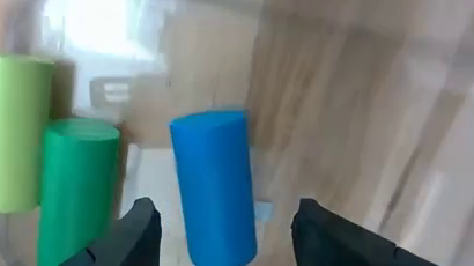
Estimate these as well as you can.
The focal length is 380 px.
Q: Which way should the wrist shift in the image, right or left, to go from hovering above the blue cylinder near (x=212, y=132) to hovering above the light-green cylinder near (x=8, y=76)?
[1] left
[2] right
A: 1
Q: Is the light-green cylinder near (x=8, y=76) in the direction the gripper goes when it moves right in the camera image?
[1] no
[2] yes
A: 1
